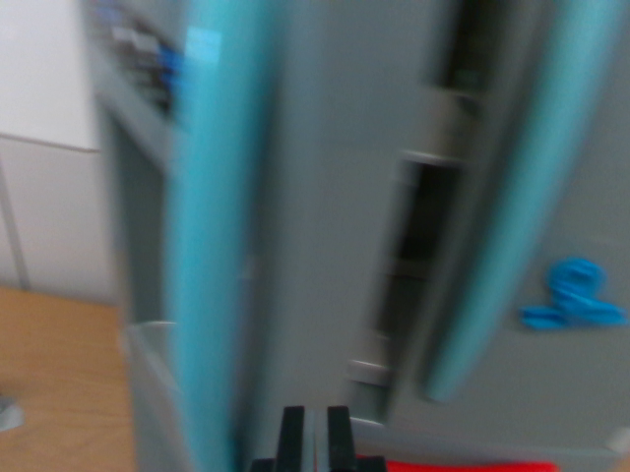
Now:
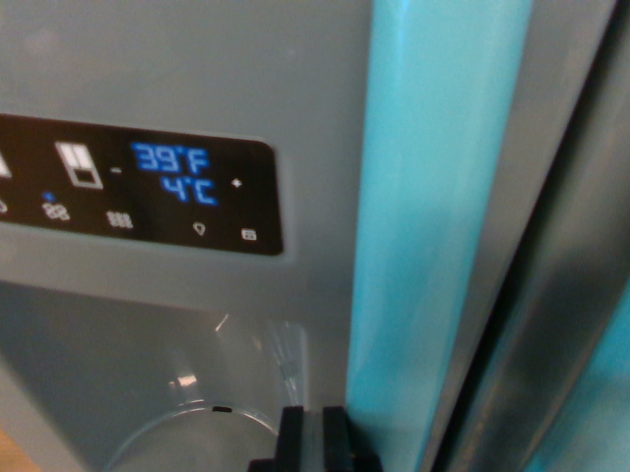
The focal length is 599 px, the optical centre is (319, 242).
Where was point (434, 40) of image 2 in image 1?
out of view
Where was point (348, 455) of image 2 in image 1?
on the gripper
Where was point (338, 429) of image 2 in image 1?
on the gripper
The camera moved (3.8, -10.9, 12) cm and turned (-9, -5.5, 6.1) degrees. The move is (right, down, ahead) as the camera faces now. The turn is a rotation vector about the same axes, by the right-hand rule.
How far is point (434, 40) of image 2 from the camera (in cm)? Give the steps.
Same point in image 1: out of view, so can't triangulate
Depth ≈ 9.3 cm
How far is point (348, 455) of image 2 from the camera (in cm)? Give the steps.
Same point in image 1: it moves with the camera, so can't triangulate
Depth ≈ 12.2 cm
